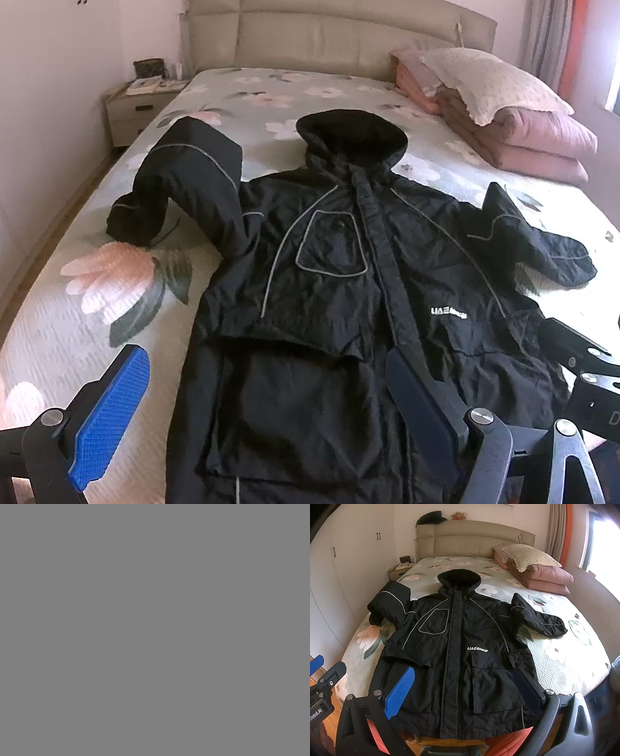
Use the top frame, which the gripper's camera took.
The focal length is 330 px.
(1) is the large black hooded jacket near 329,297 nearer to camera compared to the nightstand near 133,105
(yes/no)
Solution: Yes
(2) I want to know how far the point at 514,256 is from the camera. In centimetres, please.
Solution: 51.2
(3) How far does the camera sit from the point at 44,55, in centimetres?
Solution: 88.6
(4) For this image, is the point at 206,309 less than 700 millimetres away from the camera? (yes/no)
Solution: Yes
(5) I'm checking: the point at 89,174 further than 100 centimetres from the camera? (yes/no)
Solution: Yes
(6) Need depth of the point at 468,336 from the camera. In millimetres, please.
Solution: 421
